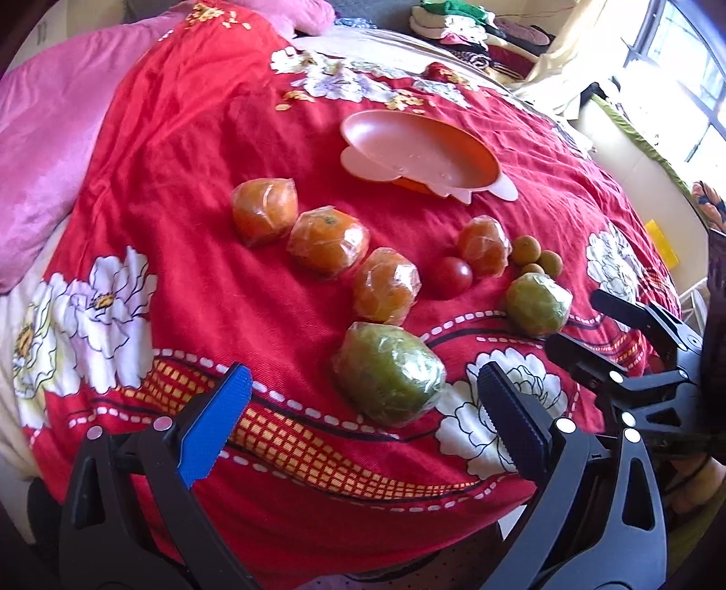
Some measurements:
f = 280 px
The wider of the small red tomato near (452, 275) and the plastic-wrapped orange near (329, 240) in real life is the plastic-wrapped orange.
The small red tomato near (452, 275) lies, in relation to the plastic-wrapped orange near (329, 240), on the right side of it in the image.
